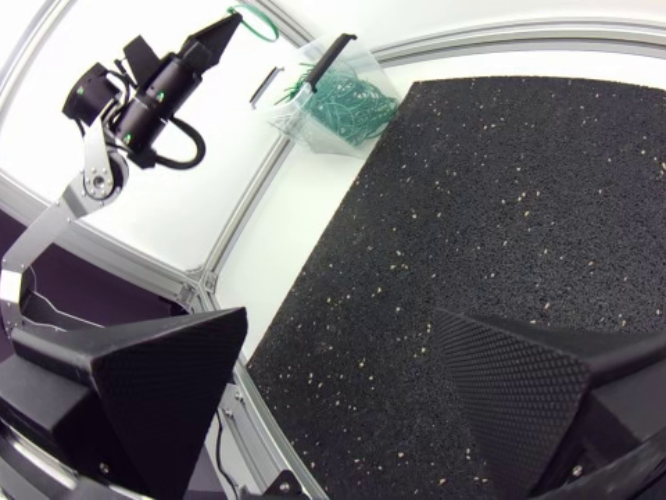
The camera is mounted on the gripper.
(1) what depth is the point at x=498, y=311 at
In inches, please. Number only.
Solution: 10.2
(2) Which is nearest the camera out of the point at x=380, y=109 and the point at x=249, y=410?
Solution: point at x=249, y=410
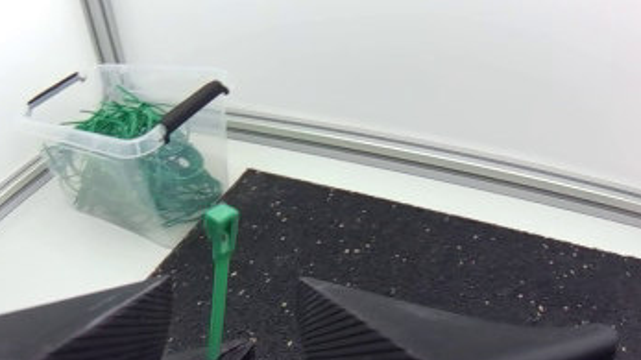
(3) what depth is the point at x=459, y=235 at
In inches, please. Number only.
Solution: 19.4
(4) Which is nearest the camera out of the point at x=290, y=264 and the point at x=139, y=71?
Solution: point at x=290, y=264
